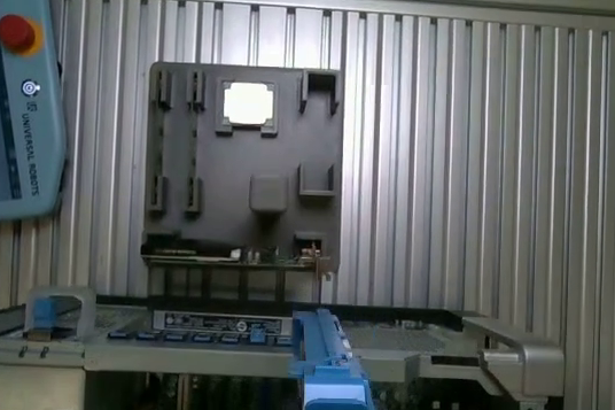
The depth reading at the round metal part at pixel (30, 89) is 43.2 cm.
